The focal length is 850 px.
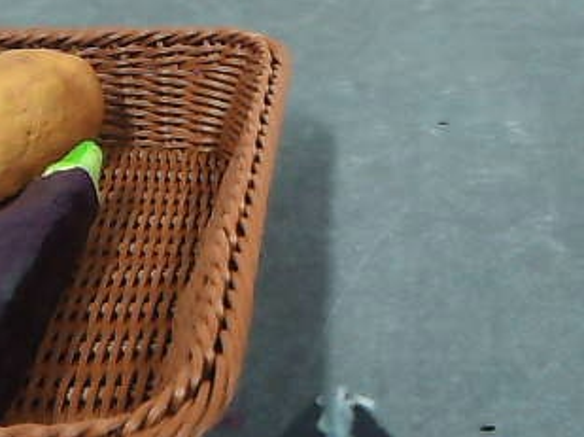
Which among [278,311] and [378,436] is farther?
[278,311]

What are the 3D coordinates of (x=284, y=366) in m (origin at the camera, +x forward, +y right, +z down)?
(0.318, -0.003, 0.055)

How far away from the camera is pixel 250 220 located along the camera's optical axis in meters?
0.29

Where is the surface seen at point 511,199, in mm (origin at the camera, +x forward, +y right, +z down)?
(416, 108, -9)

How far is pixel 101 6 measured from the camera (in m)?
0.68

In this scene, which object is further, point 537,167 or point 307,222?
point 537,167

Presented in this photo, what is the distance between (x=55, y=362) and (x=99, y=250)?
6.9 cm

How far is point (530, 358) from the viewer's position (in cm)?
31.7

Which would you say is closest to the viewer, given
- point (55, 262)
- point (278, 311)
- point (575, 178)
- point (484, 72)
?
point (55, 262)

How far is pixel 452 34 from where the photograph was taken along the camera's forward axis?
2.017ft

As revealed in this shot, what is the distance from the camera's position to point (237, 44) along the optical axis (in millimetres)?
429

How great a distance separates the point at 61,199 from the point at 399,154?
19.7 cm

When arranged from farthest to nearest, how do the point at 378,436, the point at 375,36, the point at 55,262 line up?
1. the point at 375,36
2. the point at 55,262
3. the point at 378,436

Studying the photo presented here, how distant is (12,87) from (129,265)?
0.09 meters

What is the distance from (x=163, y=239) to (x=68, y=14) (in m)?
0.35

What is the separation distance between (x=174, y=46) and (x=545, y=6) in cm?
35.9

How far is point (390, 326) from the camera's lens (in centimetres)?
33.6

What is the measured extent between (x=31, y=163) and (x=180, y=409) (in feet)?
0.66

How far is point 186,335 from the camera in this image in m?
0.25

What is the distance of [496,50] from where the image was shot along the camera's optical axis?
23.12 inches

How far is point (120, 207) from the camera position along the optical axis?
399 millimetres

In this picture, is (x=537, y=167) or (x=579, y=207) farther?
(x=537, y=167)

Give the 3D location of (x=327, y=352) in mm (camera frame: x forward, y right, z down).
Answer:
(324, 14, 51)
